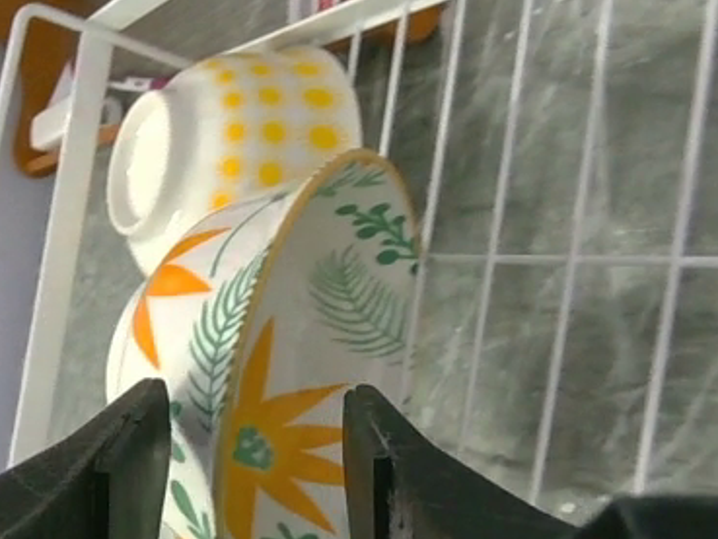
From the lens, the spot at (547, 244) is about 10.1 inches away.
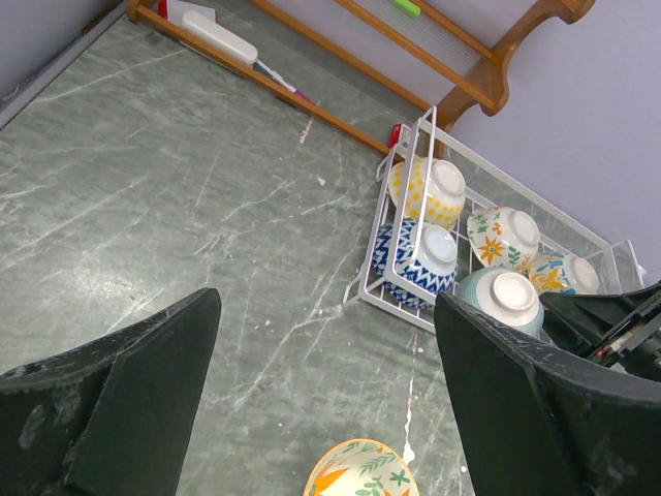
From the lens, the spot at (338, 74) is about 26.7 inches away.
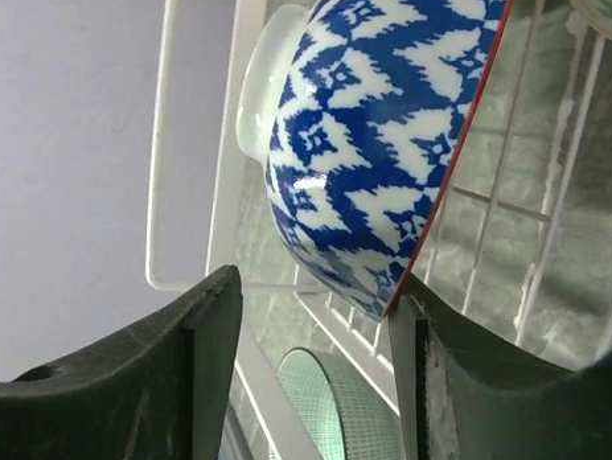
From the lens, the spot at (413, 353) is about 4.0 inches away.
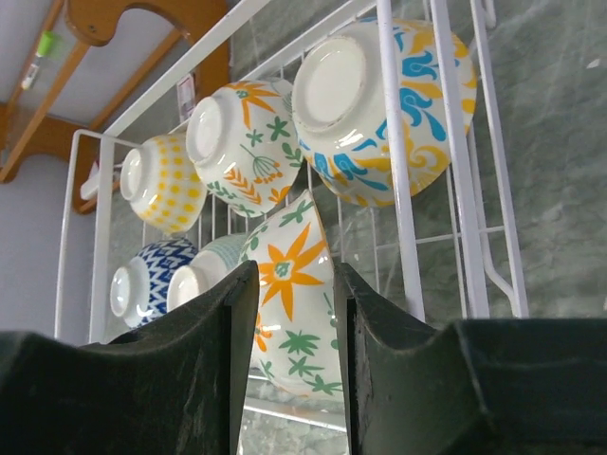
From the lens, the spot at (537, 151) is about 8.6 inches away.
